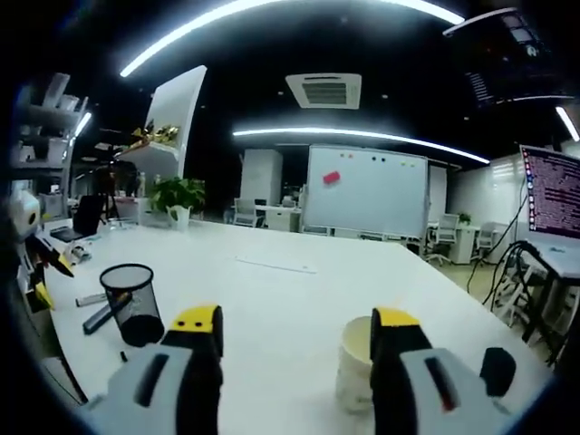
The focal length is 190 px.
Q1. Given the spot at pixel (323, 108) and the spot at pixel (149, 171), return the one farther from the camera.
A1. That's the spot at pixel (323, 108).

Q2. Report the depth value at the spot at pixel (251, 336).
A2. Somewhere near 24.3cm.

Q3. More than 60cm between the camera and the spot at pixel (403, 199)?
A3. yes

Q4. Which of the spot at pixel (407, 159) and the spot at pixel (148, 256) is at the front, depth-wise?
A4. The spot at pixel (148, 256), I think.

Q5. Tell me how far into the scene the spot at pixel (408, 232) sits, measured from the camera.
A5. Looks like 120.3cm.

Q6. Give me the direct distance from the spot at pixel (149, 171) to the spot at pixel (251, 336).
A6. Around 166.3cm.

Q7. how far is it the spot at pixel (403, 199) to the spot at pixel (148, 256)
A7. Somewhere around 145.6cm.

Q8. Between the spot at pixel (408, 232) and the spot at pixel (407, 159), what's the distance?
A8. Around 52.2cm.

